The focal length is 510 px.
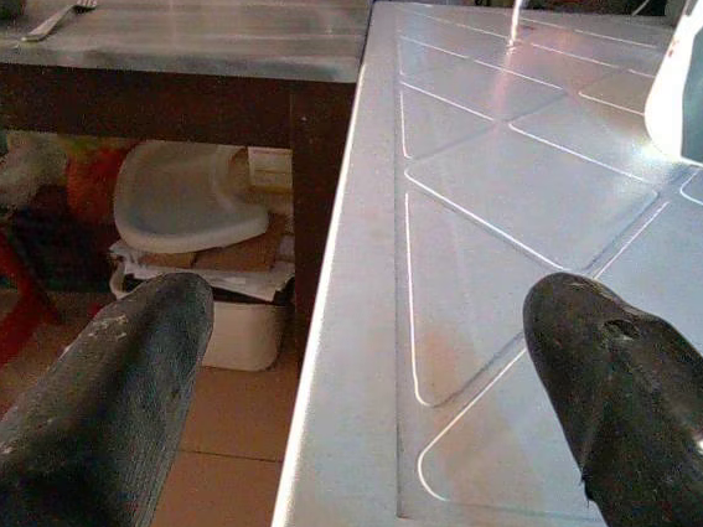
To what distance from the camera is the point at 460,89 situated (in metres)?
0.381

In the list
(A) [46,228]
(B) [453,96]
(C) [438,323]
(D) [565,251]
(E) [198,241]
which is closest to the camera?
(C) [438,323]

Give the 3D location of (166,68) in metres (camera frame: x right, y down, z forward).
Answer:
(-0.177, -0.187, 0.482)

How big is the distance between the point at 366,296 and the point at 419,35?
0.396 meters

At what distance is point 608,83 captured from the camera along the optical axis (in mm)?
424

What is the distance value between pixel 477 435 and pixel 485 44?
45.8cm

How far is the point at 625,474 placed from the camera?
7.0cm

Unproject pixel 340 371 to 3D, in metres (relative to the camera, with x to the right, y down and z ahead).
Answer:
(-0.003, 0.033, 0.156)

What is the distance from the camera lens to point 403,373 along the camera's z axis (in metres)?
0.159

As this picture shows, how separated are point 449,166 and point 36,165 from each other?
1025 mm

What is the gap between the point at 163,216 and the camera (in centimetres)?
88.2

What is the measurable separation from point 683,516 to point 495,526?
0.219 ft

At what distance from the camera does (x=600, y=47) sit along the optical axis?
0.527m

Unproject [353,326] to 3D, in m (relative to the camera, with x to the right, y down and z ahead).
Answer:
(0.001, 0.022, 0.173)

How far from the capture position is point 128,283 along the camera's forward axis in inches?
35.13

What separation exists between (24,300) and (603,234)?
106.0 centimetres

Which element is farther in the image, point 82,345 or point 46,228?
point 46,228

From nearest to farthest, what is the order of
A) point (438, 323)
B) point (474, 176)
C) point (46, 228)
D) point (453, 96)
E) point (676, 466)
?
point (676, 466), point (438, 323), point (474, 176), point (453, 96), point (46, 228)

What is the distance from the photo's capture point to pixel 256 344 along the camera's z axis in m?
0.937

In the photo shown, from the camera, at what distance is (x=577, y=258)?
22.2cm

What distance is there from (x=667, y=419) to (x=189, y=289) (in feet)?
0.254

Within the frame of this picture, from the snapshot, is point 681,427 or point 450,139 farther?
point 450,139

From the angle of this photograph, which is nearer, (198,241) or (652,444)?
(652,444)
